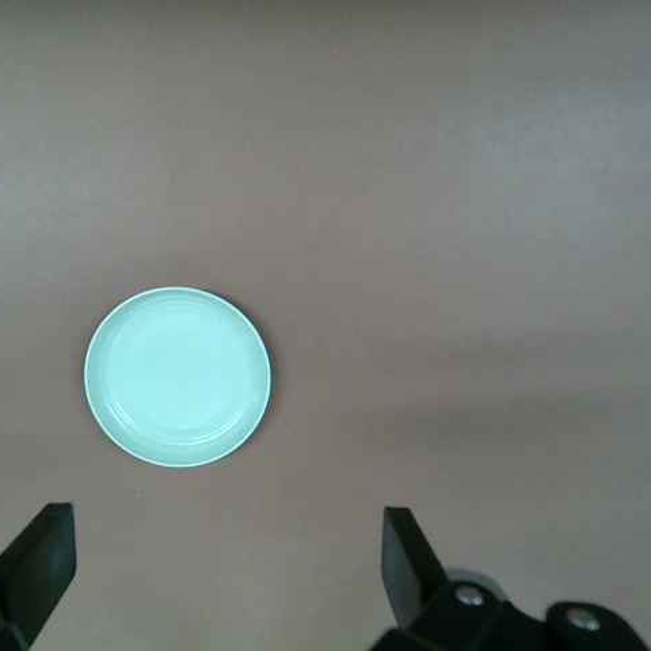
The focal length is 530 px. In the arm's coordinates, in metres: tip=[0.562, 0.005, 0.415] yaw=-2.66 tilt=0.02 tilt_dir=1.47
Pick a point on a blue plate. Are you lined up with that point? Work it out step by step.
Blue plate: at (178, 366)
Spot straight below the gripper: (258, 335)
Gap right in the image ≈ -0.088 m
Gap up in the image ≈ -0.037 m
Image right, in the arm's axes = (cos(yaw), sin(yaw)) = (cos(-2.66), sin(-2.66)) = (-0.886, -0.463)
Image up, in the arm's axes = (-sin(yaw), cos(yaw)) = (0.463, -0.886)
Move = gap right × image right + gap up × image up = -0.088 × (-0.886, -0.463) + (-0.037) × (0.463, -0.886) = (0.061, 0.074) m
Goal = tip + move = (0.562, 0.005) + (0.061, 0.074) = (0.623, 0.079) m
Distance to move = √(0.061² + 0.074²) = 0.096 m
Lined up (within 0.02 m)? 0.096 ≥ 0.02, so no
